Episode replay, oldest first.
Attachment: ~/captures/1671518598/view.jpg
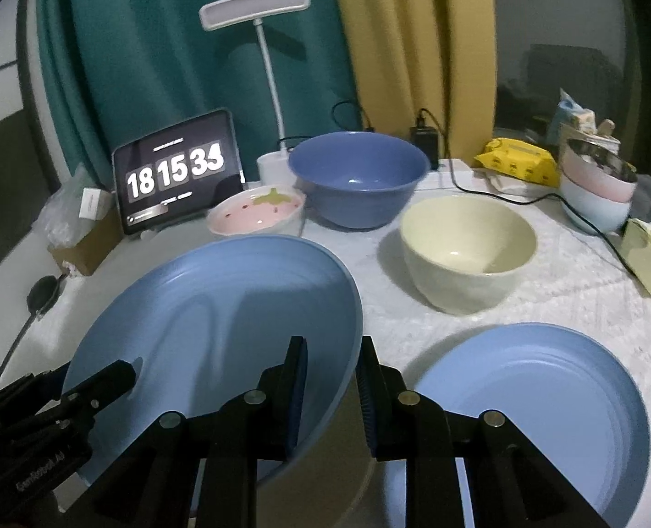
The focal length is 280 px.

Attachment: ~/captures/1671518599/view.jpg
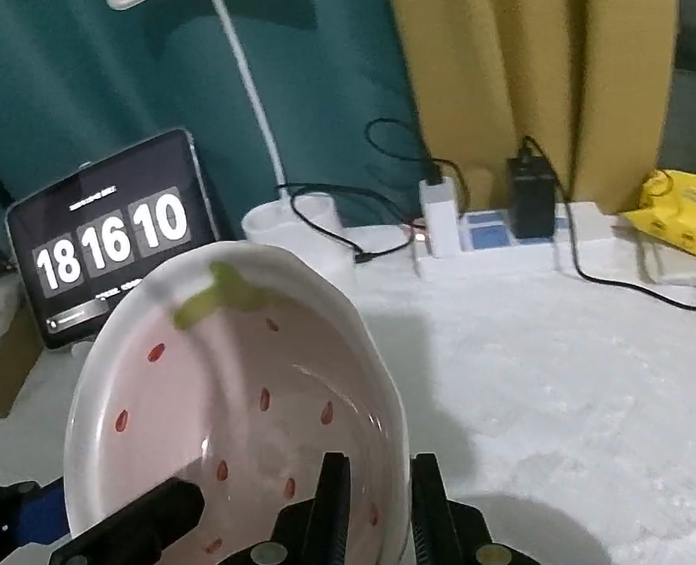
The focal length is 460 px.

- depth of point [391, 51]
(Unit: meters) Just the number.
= 0.407
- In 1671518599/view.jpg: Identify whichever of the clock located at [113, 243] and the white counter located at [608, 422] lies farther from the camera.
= clock
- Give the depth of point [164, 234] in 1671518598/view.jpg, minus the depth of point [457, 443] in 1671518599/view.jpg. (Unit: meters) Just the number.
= 0.138
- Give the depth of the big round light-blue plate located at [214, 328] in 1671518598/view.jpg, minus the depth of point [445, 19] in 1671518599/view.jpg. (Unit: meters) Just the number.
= -0.143
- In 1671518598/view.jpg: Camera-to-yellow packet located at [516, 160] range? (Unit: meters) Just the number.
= 0.345
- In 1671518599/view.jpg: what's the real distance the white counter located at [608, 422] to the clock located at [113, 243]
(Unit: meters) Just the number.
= 0.481
